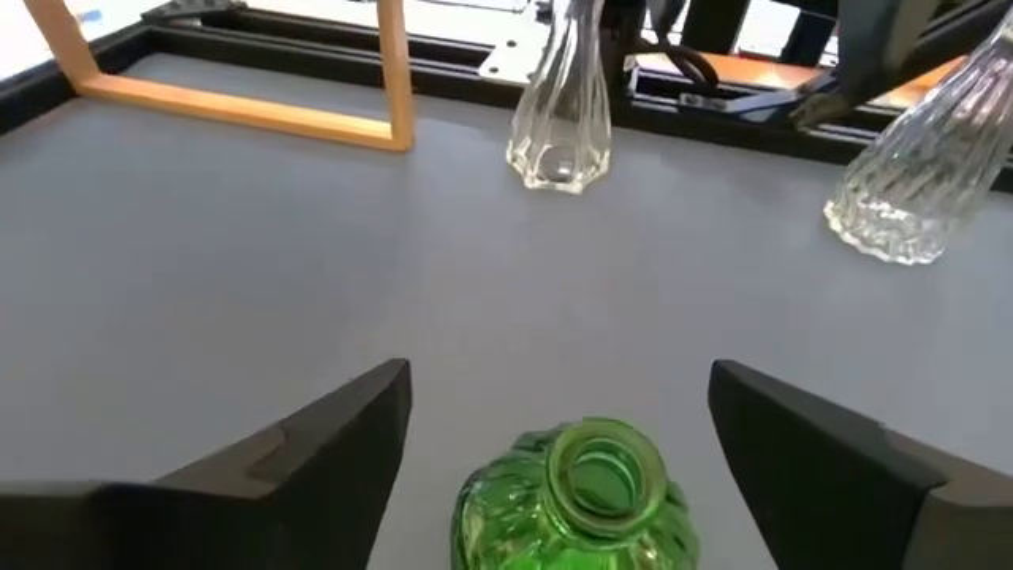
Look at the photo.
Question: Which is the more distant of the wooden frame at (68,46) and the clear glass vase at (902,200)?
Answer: the wooden frame

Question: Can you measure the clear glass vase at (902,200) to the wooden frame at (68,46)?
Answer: around 21.1 in

